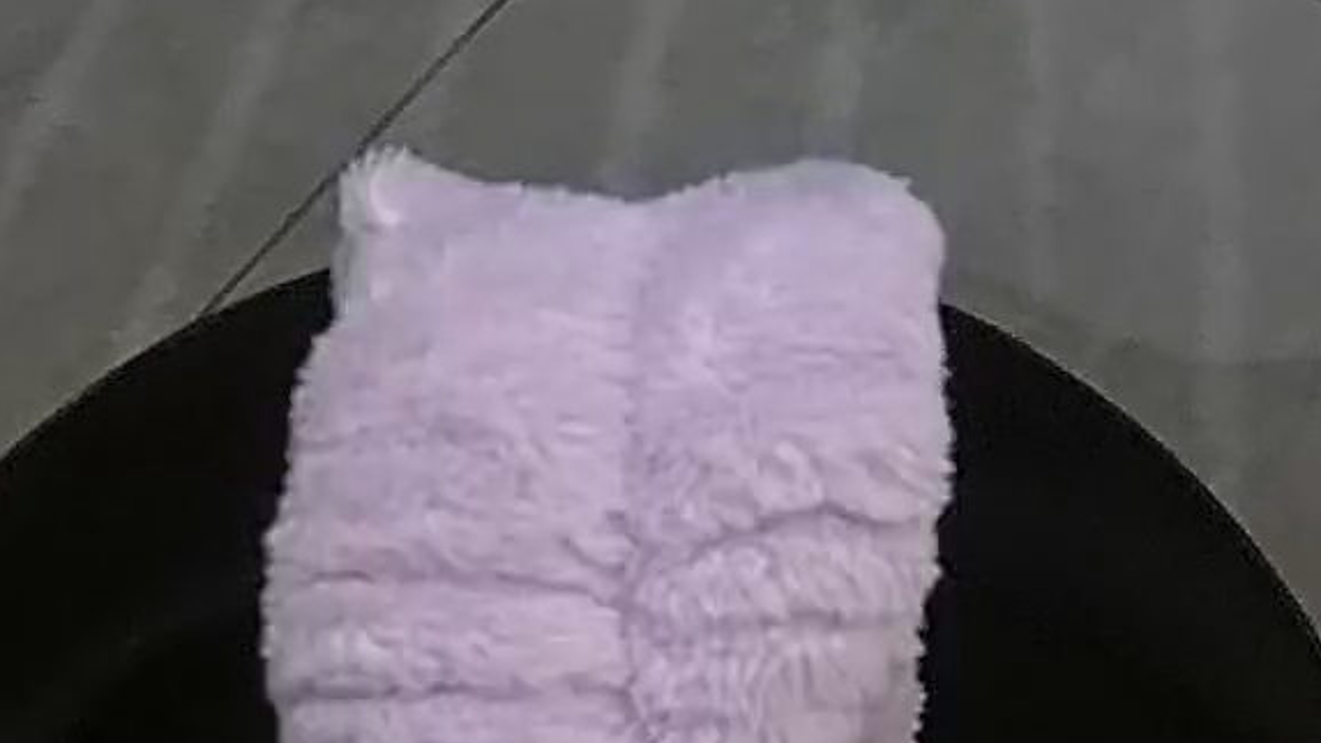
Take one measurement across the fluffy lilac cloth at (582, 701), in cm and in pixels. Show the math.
Real size ≈ 4.7 cm
Edges: (272, 693), (915, 710)
Size in pixels = √((915 − 272)² + (710 − 693)²) = 643 px
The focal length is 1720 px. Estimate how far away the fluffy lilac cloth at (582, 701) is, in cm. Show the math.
Distance from the camera = focal length × real size ÷ size in pixels = 1720 × 4.7 ÷ 643 = 12.6 cm
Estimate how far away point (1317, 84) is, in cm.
63.9
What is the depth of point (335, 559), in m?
0.120
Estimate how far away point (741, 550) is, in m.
0.117
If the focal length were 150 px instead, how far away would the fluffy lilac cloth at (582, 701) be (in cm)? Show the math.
Distance from the camera = focal length × real size ÷ size in pixels = 150 × 4.7 ÷ 643 = 1.1 cm
